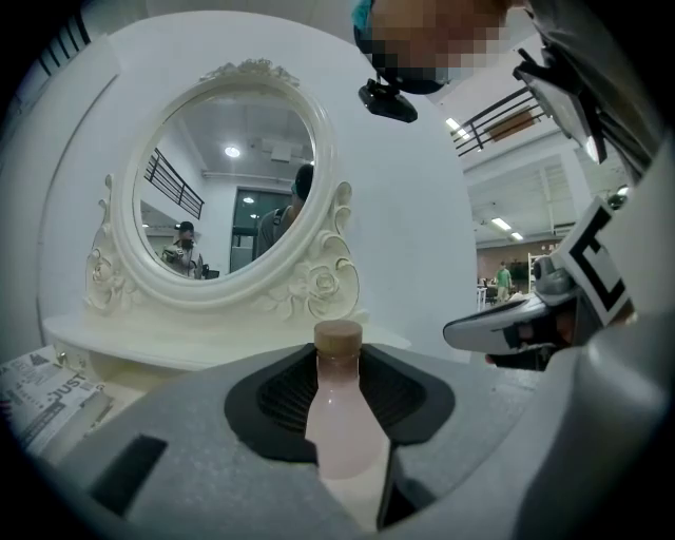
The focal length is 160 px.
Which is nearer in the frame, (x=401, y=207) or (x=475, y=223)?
(x=401, y=207)

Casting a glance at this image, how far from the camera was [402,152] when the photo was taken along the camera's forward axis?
480mm

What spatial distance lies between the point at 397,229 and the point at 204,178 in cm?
52.5

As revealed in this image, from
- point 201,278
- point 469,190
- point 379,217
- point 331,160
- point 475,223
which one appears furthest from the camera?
point 475,223

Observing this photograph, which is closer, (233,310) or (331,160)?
(233,310)

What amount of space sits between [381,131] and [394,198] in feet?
0.884

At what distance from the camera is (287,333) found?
0.288 meters

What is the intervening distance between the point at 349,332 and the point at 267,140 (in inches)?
18.60

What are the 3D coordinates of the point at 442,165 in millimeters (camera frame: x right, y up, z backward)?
(489, 480, -589)

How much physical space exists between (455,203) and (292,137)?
705 mm

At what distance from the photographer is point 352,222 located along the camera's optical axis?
0.394 metres

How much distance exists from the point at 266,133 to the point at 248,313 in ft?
1.459

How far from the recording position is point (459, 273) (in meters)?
0.578

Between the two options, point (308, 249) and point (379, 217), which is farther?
point (379, 217)

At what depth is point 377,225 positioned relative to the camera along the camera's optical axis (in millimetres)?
422

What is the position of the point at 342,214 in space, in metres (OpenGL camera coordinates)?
(0.010, 0.117, -0.341)

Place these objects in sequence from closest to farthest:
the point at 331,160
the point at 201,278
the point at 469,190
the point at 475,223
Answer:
1. the point at 201,278
2. the point at 331,160
3. the point at 469,190
4. the point at 475,223

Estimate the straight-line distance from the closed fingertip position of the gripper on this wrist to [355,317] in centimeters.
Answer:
24.5

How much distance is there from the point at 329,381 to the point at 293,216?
0.295 metres

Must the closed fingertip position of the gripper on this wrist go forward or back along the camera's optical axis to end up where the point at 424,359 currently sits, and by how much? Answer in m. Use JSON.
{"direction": "back", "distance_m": 0.035}

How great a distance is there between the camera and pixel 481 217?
3569mm

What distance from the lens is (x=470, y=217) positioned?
0.663 metres

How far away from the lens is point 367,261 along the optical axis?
40.5 centimetres

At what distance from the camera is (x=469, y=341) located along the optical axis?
11.5 centimetres

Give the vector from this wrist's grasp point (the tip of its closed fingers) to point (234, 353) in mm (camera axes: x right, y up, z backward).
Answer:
(-156, -71, -79)

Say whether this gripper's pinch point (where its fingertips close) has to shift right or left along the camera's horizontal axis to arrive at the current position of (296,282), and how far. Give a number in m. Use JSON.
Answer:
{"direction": "left", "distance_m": 0.088}

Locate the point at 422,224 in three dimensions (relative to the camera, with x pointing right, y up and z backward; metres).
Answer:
(0.288, 0.148, -0.494)
